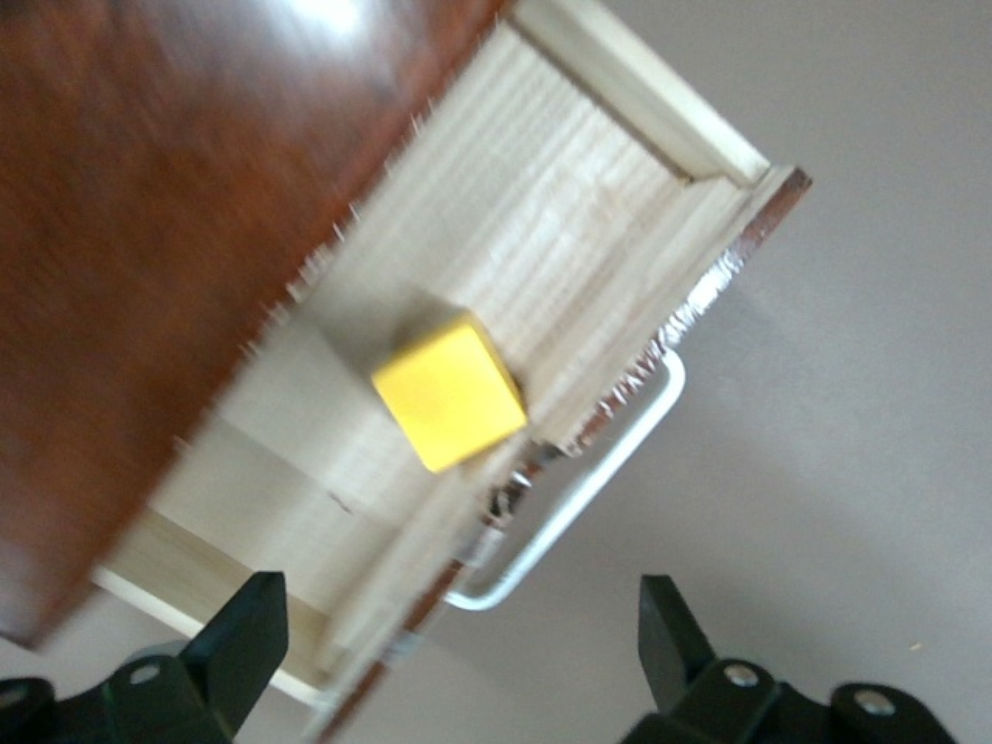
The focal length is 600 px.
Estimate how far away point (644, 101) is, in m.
0.245
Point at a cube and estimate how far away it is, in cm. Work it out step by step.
Pixel: (447, 392)
Opposite edges: (416, 338), (483, 450)
Apparent size = √((483 - 416)² + (450 - 338)²) = 131 px
True size ≈ 5.7 cm
Distance = focal length · true size / apparent size = 600 · 5.7 / 131 = 26.1 cm
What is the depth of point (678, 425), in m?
0.438
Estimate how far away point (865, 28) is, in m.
0.380
